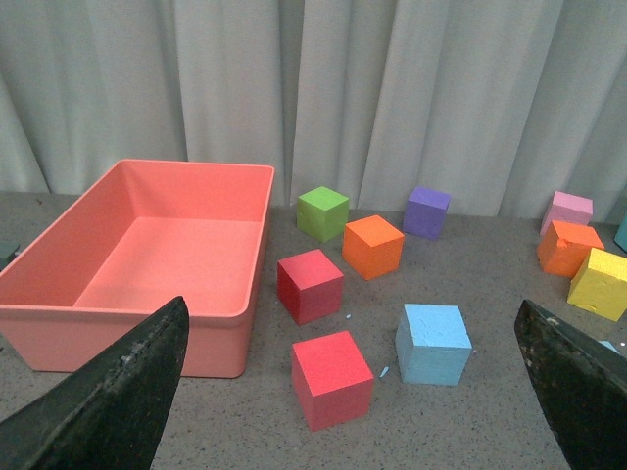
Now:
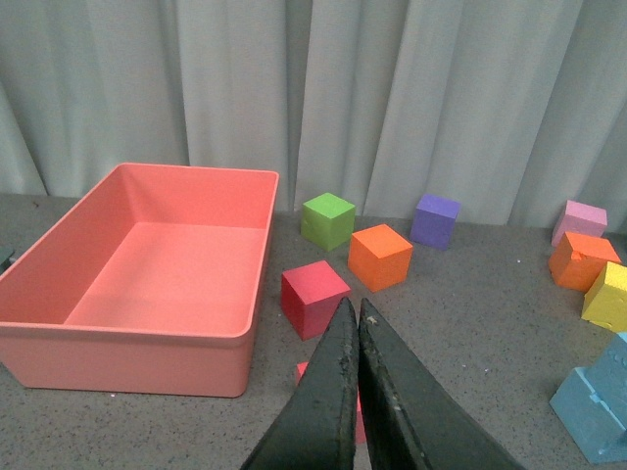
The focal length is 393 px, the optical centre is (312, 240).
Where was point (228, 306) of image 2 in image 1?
[227, 295]
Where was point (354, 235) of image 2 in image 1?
[347, 225]
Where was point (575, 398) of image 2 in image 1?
hidden
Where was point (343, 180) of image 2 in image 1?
[337, 174]
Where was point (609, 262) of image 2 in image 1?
[594, 249]
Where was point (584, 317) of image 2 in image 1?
[569, 301]
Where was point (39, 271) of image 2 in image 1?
[46, 261]
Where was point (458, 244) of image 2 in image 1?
[450, 234]
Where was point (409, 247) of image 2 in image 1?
[401, 236]
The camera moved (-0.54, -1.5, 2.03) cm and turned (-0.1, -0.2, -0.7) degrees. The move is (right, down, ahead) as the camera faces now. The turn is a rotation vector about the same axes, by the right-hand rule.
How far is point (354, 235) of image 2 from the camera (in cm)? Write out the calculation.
Same point in image 1: (347, 225)
Lens distortion: small
With the camera's turn undone = (347, 225) rotated by (0.1, 0.2, 0.7) degrees = (349, 225)
Parallax in y = 225 - 235 = -10 px
Pixels from centre = 225 - 240 = -15 px
Depth = (focal length · move down - pixels from centre · move ahead) / parallax = (393 · (-1.5) - (-15) · 2.03) / (-10) = (-589.5 - (-30.45)) / (-10) = -559.05 / (-10) = 55.9 cm
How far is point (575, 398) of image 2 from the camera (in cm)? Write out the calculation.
Same point in image 1: hidden, so can't triangulate
Depth ≈ 37.5 cm
